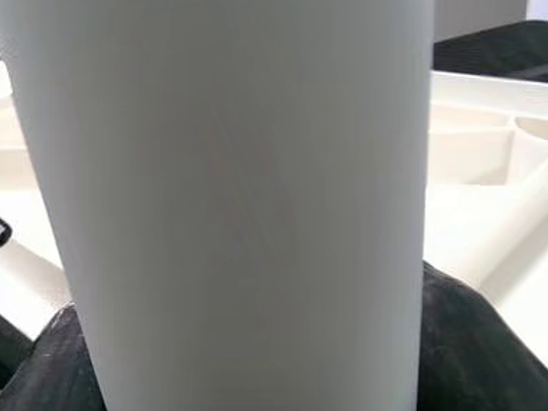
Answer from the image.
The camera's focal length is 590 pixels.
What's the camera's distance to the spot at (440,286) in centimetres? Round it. Approx. 7 centimetres
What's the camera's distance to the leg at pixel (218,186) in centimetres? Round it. Approx. 5 centimetres
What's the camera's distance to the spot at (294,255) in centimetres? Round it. Approx. 5 centimetres
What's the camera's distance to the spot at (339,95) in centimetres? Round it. Approx. 5 centimetres
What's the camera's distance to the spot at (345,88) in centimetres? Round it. Approx. 5 centimetres
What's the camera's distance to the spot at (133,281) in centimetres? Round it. Approx. 5 centimetres
